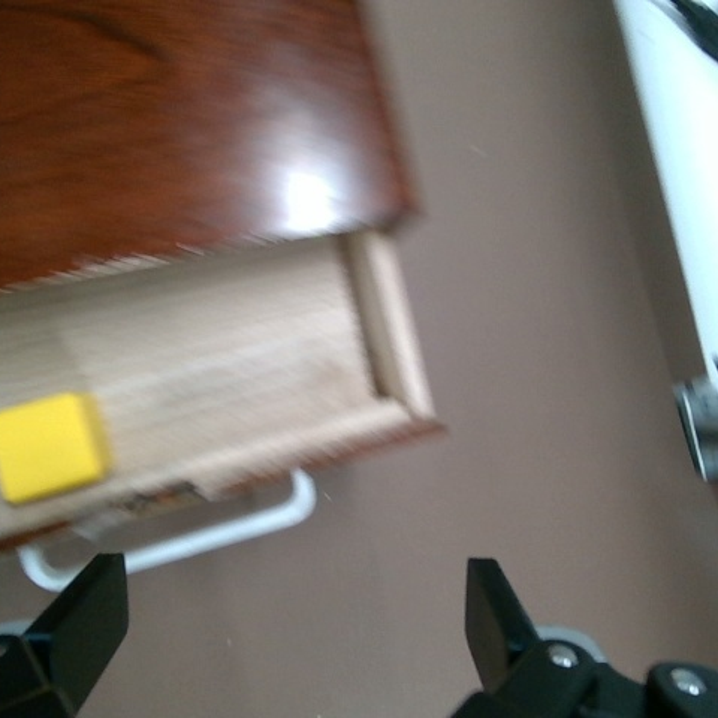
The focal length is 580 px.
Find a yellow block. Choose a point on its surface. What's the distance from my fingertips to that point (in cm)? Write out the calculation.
Where the fingertips would meet: pixel (302, 572), depth ≈ 16.4 cm
Yellow block: pixel (48, 448), depth ≈ 32.3 cm
Forward = object depth − fingertip depth = 32.3 − 16.4 = 15.9 cm
Right of the fingertips ≈ -15.3 cm
Down from the fingertips ≈ -1.1 cm
Straight-line distance = √(forward² + right² + down²) = √(15.9² + (-15.3)² + (-1.1)²) = 22.1 cm
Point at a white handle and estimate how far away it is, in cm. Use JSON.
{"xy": [271, 519], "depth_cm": 36.6}
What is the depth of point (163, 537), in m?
0.47
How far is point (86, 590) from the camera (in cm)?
12.8
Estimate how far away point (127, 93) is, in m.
0.29
